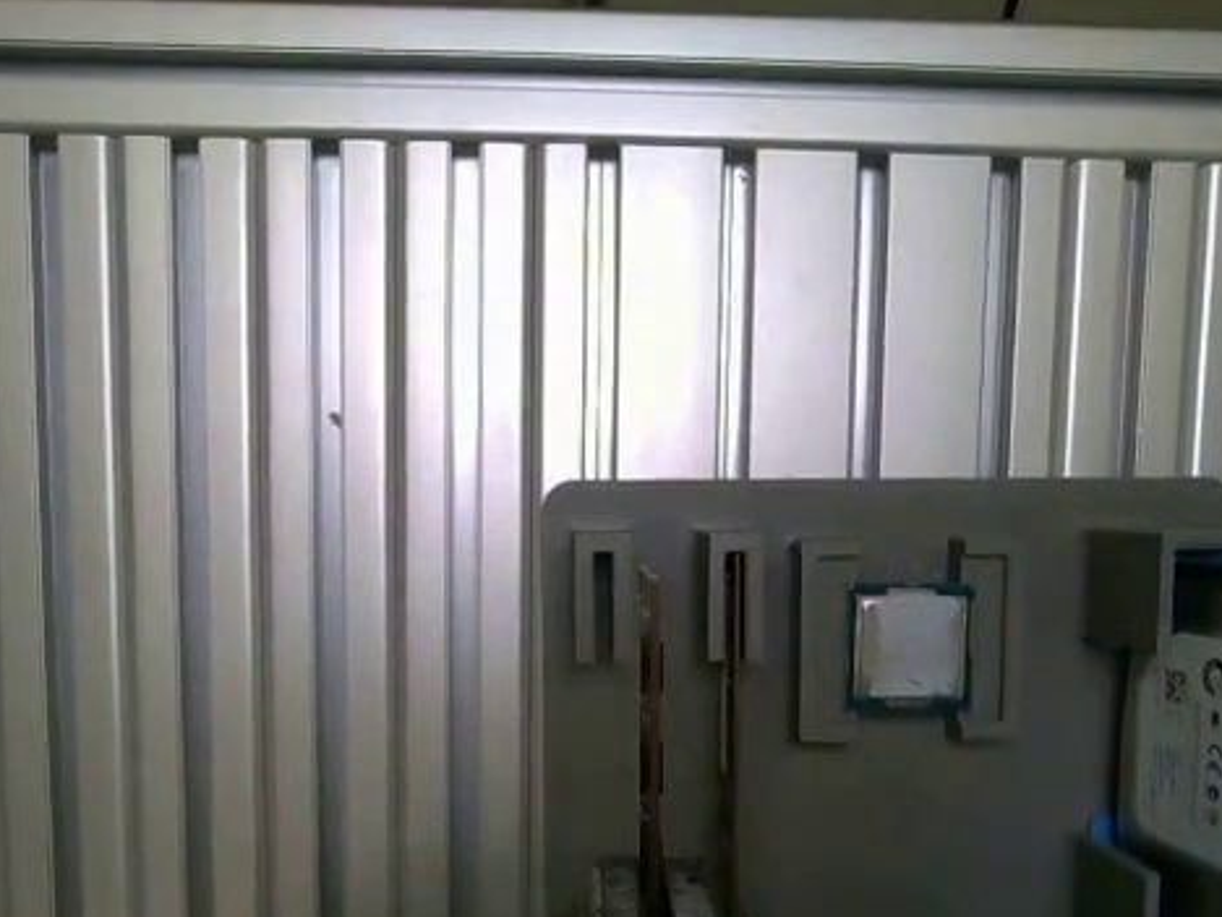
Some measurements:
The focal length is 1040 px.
Grasp planning: width of the small square silver processor chip at (912, 628)? Tell me briefly.
About 3.3 cm, judging by the image.
